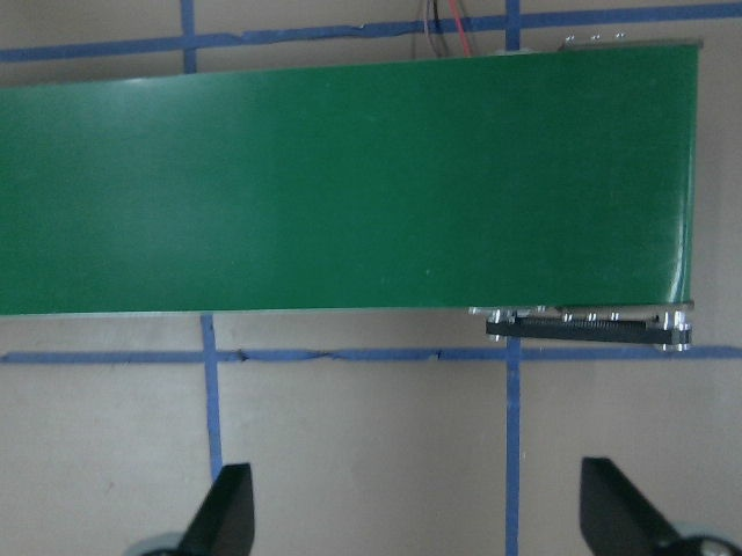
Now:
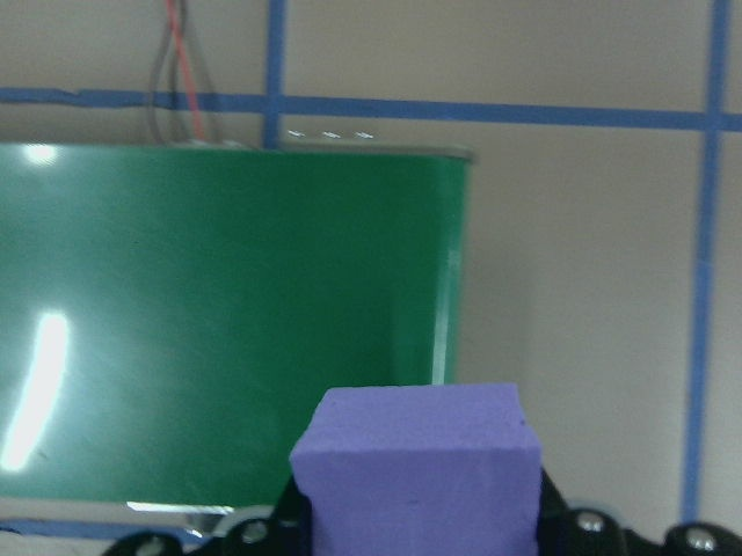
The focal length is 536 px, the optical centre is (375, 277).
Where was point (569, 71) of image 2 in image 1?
out of view
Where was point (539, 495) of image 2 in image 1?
on the gripper
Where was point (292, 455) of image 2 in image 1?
moved
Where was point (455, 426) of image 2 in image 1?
out of view
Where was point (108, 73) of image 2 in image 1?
[384, 9]
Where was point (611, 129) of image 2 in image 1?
out of view
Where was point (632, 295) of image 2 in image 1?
out of view
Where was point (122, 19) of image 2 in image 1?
out of view
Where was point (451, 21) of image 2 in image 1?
out of view
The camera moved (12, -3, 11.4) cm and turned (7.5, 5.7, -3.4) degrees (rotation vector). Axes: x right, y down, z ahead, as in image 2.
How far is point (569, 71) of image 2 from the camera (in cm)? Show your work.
Same point in image 1: out of view, so can't triangulate
Depth by eye ≈ 28.1 cm
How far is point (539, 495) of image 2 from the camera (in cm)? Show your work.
Same point in image 1: it moves with the camera, so can't triangulate
Depth by eye ≈ 12.2 cm
